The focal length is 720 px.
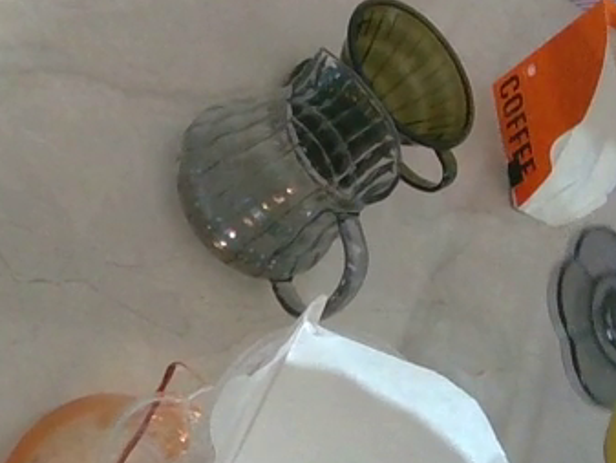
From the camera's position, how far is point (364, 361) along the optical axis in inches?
8.25

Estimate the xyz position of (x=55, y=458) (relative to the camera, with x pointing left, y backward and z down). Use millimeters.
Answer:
(111, -316, 99)

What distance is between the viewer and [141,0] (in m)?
0.43

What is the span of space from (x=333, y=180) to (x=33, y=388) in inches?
8.31

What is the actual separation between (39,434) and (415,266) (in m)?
0.28

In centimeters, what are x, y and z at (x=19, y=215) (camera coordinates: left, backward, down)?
(14.1, -34.0, -0.8)

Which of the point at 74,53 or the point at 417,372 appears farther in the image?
the point at 74,53

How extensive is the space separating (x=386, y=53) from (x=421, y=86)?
0.107 ft

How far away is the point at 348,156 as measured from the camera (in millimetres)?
423

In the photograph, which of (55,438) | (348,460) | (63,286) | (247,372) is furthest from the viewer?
(63,286)

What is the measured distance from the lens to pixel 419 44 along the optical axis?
0.48 meters

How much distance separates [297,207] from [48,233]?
12.4 cm

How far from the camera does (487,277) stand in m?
0.56

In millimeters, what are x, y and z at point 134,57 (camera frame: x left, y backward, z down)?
(104, -414, -104)

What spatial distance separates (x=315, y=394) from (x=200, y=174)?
19.3cm

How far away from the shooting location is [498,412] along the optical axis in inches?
20.32

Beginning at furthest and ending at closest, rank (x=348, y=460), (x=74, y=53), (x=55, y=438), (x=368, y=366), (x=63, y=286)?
1. (x=74, y=53)
2. (x=63, y=286)
3. (x=55, y=438)
4. (x=348, y=460)
5. (x=368, y=366)

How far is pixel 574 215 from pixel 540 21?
259 mm

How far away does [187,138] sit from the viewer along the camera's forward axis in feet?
1.30

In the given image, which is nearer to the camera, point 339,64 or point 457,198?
point 339,64

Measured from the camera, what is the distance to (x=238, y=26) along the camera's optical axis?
0.48 meters

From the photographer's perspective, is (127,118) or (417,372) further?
(127,118)

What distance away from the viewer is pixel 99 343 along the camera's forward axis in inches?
13.64
